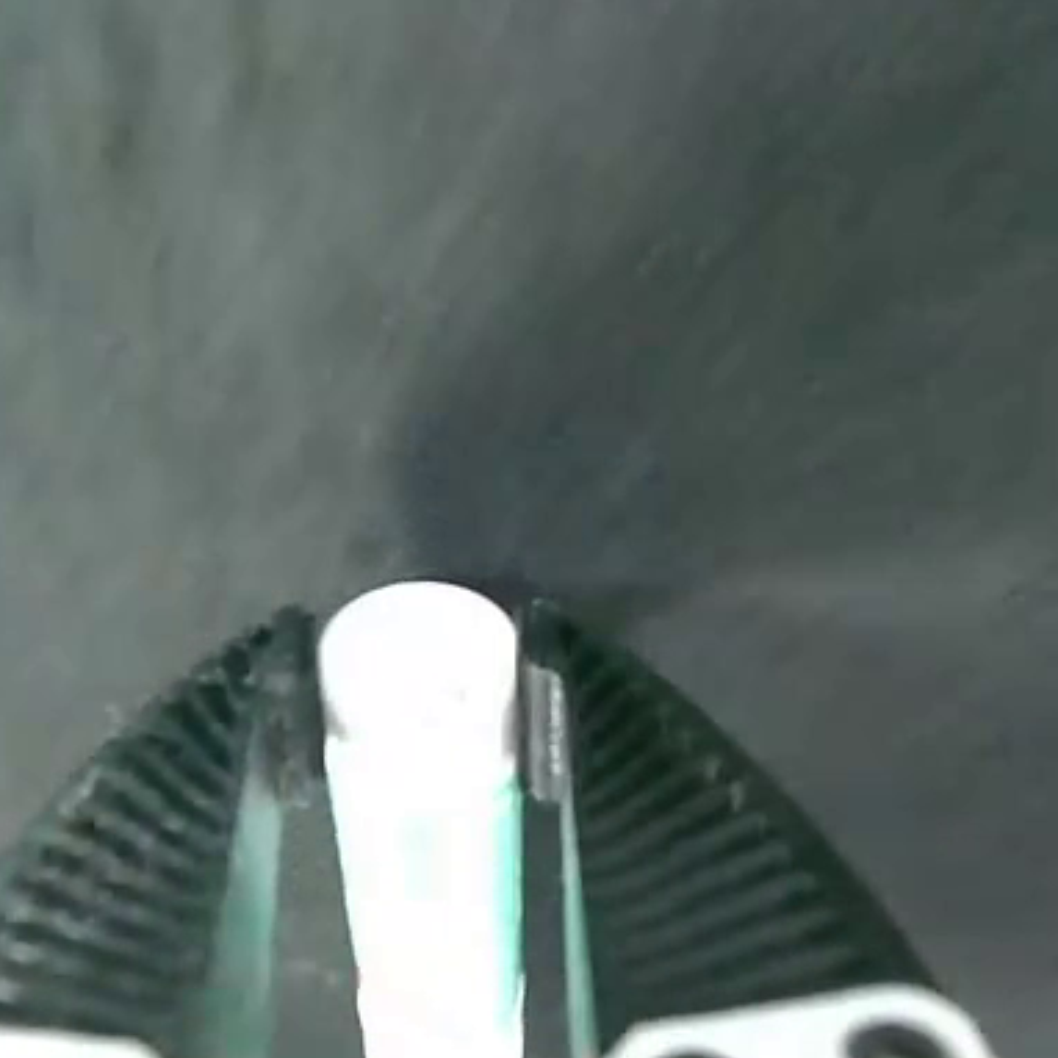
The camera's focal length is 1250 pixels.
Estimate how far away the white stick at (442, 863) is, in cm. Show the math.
True size ≈ 1.9 cm
Endpoints: (342, 865), (522, 862)
Size in pixels = √((522 − 342)² + (865 − 862)²) = 180 px
Distance from the camera = focal length × true size / size in pixels = 1250 × 1.9 / 180 = 13.2 cm
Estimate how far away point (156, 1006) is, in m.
0.082
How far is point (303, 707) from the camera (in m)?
0.122
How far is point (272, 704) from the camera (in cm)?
11.5
